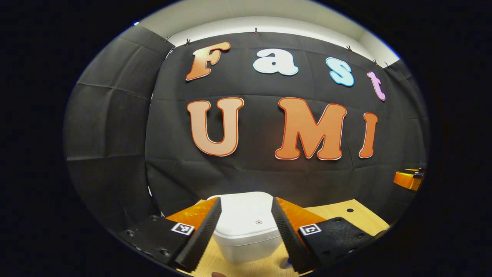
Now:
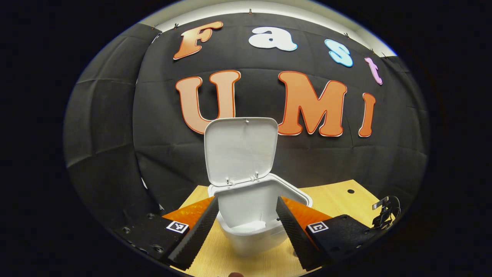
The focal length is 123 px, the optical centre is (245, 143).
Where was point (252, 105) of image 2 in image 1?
[254, 130]
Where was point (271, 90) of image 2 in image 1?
[272, 116]
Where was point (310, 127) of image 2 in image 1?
[308, 152]
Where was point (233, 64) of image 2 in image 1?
[238, 90]
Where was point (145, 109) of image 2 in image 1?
[158, 125]
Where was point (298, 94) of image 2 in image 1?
[297, 120]
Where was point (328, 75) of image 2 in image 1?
[328, 98]
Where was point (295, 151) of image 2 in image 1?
[293, 174]
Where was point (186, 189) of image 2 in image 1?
[189, 201]
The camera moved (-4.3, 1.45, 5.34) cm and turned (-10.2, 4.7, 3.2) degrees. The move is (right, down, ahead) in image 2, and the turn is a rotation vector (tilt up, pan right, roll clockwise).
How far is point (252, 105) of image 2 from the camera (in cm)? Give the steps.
Same point in image 1: (254, 130)
Lens distortion: too large to triangulate
Depth ≈ 50.7 cm
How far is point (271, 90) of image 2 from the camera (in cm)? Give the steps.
Same point in image 1: (272, 116)
Lens distortion: too large to triangulate
Depth ≈ 48.1 cm
